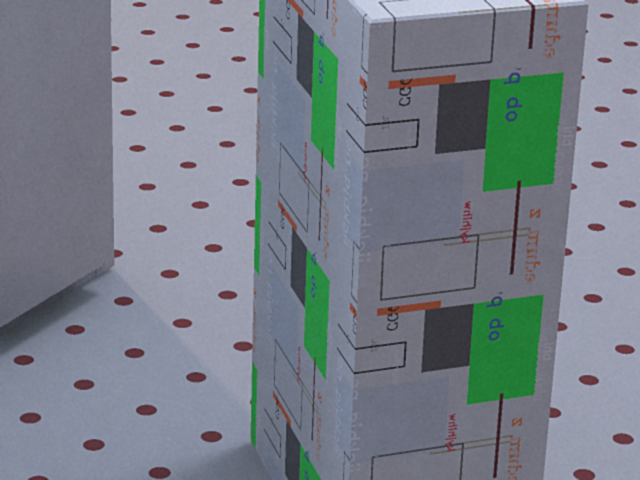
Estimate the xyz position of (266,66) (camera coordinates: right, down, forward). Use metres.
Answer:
(-0.016, -0.052, 0.622)

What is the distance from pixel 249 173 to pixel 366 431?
1.012 ft

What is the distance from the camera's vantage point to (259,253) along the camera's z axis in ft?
2.143

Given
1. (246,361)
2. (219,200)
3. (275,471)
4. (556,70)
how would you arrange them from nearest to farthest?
(556,70) → (275,471) → (246,361) → (219,200)

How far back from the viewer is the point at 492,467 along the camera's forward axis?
23.77 inches

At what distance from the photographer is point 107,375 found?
0.726m

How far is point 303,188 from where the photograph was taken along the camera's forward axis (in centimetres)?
60.0

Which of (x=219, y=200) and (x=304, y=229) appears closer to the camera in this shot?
(x=304, y=229)

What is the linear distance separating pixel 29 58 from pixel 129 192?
0.547ft

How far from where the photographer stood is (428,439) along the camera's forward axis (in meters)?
0.592

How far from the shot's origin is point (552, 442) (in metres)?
0.697

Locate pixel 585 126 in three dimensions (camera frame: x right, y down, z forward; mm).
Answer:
(119, -51, 934)

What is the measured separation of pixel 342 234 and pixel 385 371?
0.040 m

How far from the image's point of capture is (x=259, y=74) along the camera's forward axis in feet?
2.067

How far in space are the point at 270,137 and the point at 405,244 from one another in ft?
0.270

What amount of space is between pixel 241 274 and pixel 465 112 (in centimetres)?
26.2

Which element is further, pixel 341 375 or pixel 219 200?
pixel 219 200

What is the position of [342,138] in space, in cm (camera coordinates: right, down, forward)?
(0.6, -2.7, 56.0)

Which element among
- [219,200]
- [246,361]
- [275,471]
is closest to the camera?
[275,471]

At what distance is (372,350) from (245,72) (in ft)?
1.387

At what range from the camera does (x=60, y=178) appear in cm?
73.1

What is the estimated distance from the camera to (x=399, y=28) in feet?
1.743
